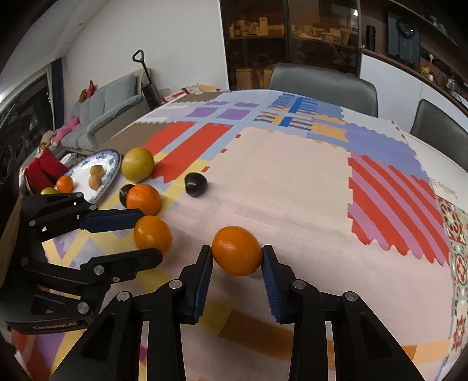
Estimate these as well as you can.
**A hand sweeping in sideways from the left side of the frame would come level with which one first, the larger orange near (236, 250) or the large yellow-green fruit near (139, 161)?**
the large yellow-green fruit

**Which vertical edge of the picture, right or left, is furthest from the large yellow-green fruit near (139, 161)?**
right

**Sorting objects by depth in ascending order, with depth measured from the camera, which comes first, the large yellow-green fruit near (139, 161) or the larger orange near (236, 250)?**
the larger orange

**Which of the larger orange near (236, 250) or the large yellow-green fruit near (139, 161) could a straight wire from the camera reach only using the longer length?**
the large yellow-green fruit

